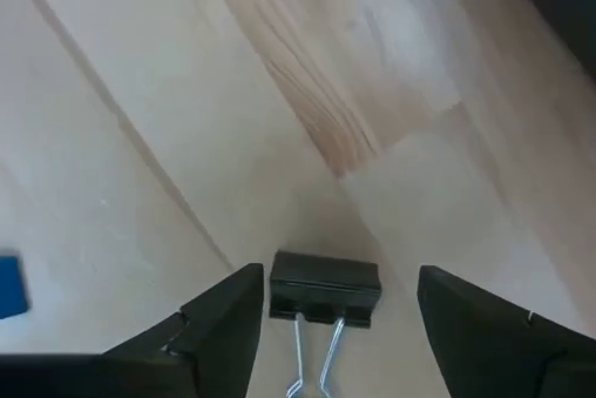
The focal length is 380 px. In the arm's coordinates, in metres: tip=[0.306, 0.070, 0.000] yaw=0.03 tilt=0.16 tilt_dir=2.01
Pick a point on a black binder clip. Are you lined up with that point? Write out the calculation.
Black binder clip: pixel (324, 288)
Spot straight below the gripper: (342, 273)
Offset right in the image ≈ -0.005 m
Offset up in the image ≈ -0.004 m
Image right, in the arm's axes = (cos(yaw), sin(yaw)) = (cos(0.03), sin(0.03)) = (1.000, 0.030)
Image up, in the arm's axes = (-sin(yaw), cos(yaw)) = (-0.030, 1.000)
Move = offset right × image right + offset up × image up = -0.005 × (1.000, 0.030) + (-0.004) × (-0.030, 1.000) = (-0.005, -0.004) m
Goal = tip + move = (0.306, 0.070) + (-0.005, -0.004) = (0.301, 0.066) m
Distance to move = √((-0.005)² + (-0.004)²) = 0.006 m
Lined up (within 0.02 m)? 0.006 < 0.02, so yes
